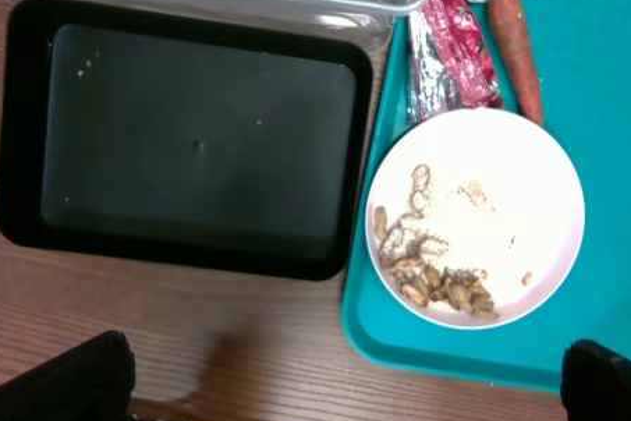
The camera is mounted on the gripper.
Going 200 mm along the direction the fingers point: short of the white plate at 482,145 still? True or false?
True
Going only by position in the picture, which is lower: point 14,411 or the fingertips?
Point 14,411
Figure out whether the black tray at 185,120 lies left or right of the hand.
left
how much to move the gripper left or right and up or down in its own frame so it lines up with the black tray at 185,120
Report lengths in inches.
left: 5.4, down: 1.4
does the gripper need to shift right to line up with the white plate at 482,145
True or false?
True
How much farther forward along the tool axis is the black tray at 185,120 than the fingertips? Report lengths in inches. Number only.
11.6
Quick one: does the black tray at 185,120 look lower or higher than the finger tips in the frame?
Higher
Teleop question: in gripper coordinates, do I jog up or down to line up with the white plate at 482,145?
down
